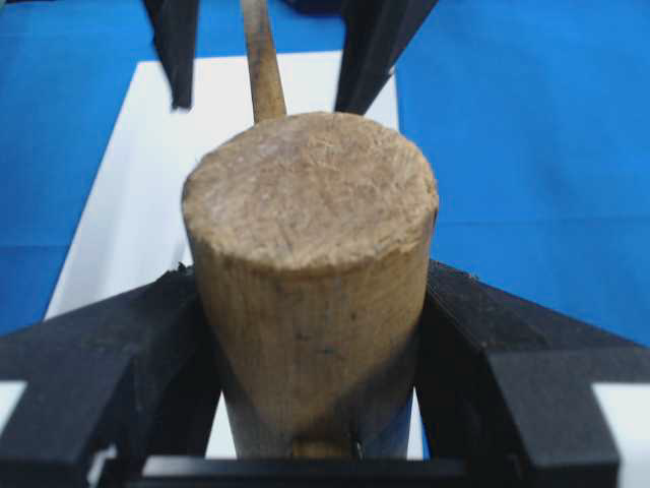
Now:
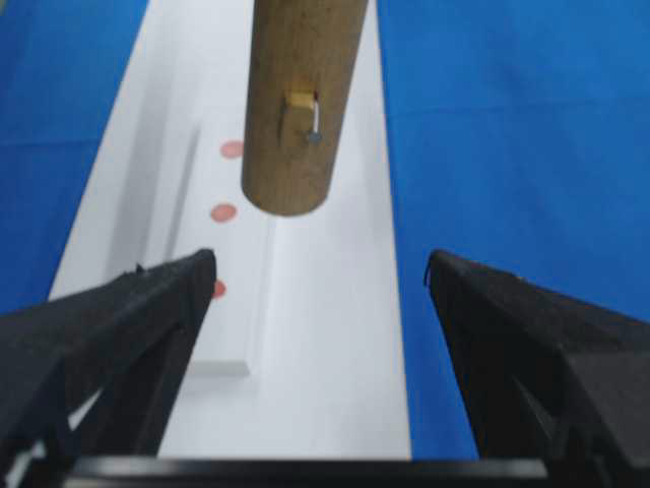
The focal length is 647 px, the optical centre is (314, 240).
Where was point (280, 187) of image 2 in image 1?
out of view
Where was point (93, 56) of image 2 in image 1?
[68, 136]
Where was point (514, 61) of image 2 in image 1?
[558, 159]
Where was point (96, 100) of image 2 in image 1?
[68, 194]
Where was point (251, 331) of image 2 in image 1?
out of view
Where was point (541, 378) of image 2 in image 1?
on the gripper
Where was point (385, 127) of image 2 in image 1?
hidden
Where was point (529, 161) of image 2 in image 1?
[584, 296]
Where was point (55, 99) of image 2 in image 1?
[20, 190]
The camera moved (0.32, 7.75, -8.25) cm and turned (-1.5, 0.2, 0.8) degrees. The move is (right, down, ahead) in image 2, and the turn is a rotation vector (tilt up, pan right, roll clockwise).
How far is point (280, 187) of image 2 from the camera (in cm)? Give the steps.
Same point in image 1: out of view, so can't triangulate
Depth by eye ≈ 20.8 cm
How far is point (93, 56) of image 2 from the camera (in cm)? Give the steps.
Same point in image 1: (68, 136)
Lens distortion: small
Without the rotation = (68, 136) rotated by (1.5, -0.2, -0.8) degrees = (63, 122)
Disparity in y = 122 - 56 = 66 px
Pixels from centre = 122 - 240 = -118 px
Depth = (focal length * move down - pixels from centre * move ahead) / disparity = (647 * 7.75 - (-118) * (-8.25)) / 66 = (5014.25 - 973.5) / 66 = 4040.75 / 66 = 61.2 cm
